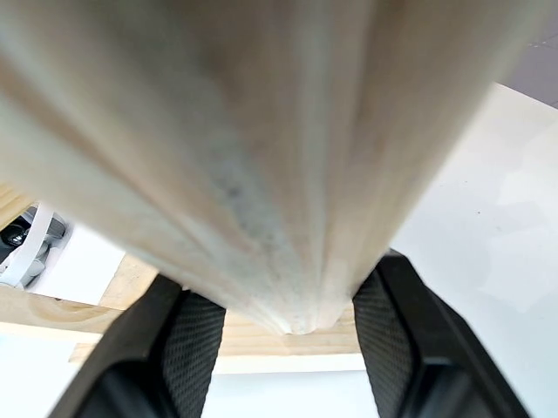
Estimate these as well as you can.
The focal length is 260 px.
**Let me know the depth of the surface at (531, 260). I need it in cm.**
15.8 cm

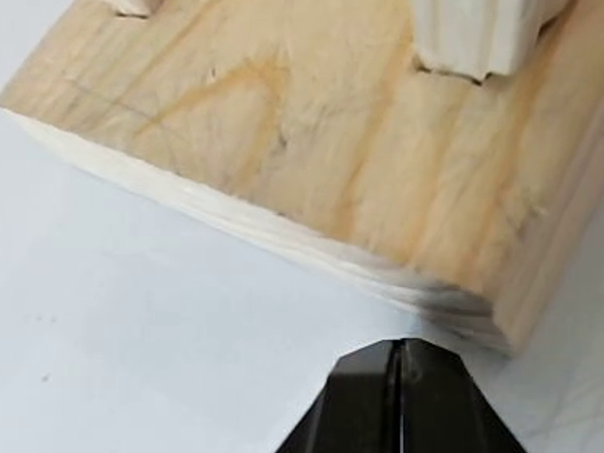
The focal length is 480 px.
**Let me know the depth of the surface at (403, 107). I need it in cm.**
9.2 cm

